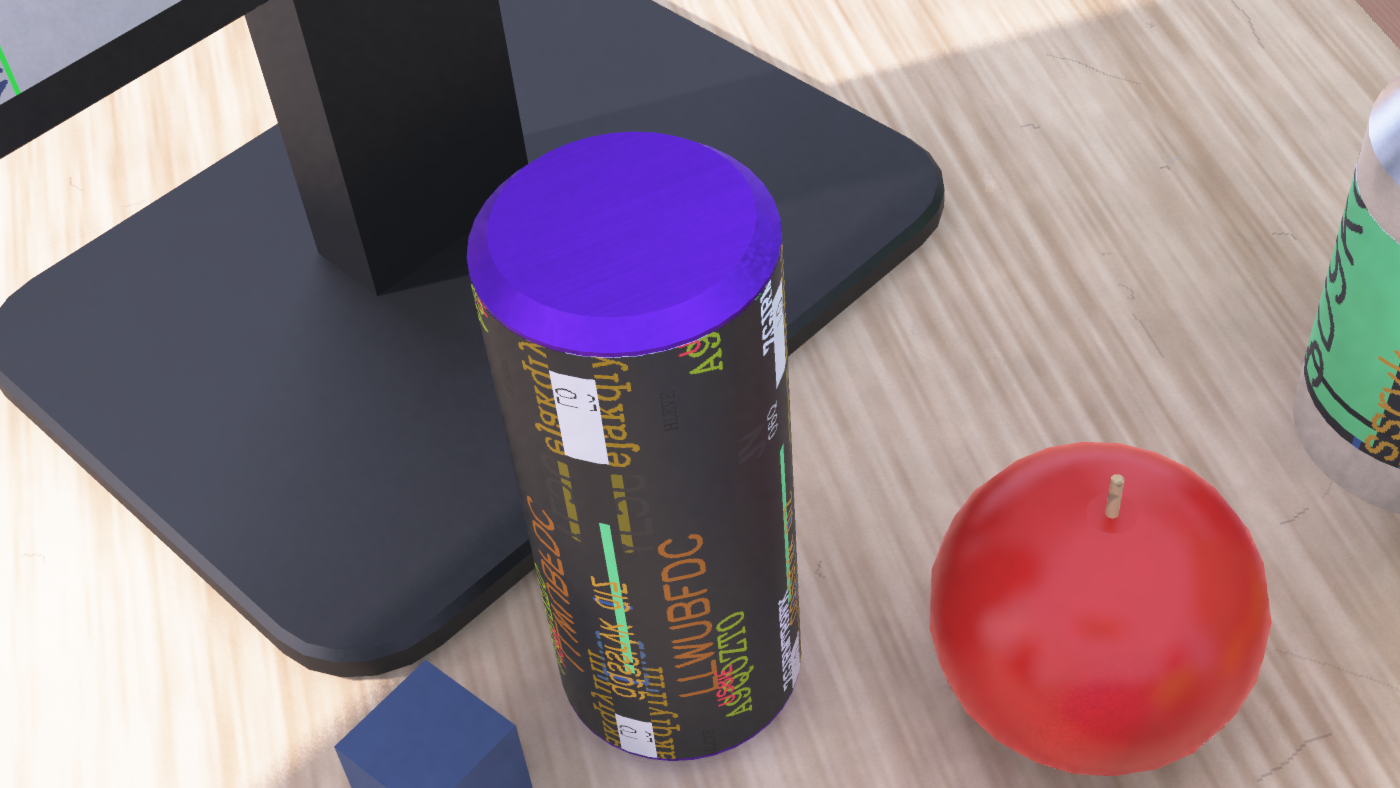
Measured from the camera, the farther of the can near (649, 431) and the surface at (1130, 3) is the surface at (1130, 3).
Measured from the camera, the farther of the surface at (378, 570) and the surface at (654, 574) is the surface at (378, 570).
Measured from the camera, the farther of the surface at (769, 318) and the surface at (187, 437) is the surface at (187, 437).
The estimated distance from the can near (649, 431) to the surface at (187, 437) is 7.2 in.
The surface at (325, 392) has a depth from the camera of 17.7 in.
